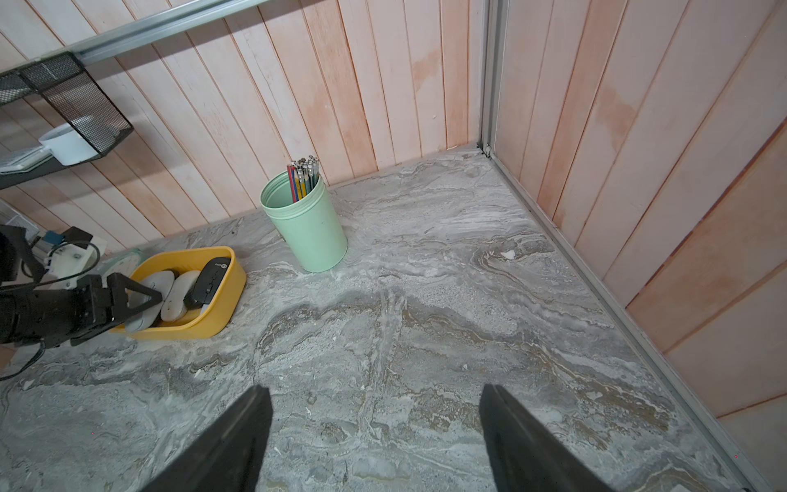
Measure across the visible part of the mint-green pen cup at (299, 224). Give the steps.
Actual span ≈ 10.0 cm
Opposite edges: (282, 236), (331, 203)
Span in the image = sqrt((331 - 282)^2 + (236 - 203)^2) = 59 px
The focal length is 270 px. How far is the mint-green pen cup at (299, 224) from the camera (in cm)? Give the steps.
Depth = focal length * actual span / span in the image = 270 * 10.0 / 59 = 45.8 cm
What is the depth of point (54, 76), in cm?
47.5
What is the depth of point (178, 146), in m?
0.639
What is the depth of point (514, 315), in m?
0.406
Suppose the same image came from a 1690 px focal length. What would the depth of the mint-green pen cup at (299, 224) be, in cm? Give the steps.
Depth = focal length * actual span / span in the image = 1690 * 10.0 / 59 = 286.4 cm
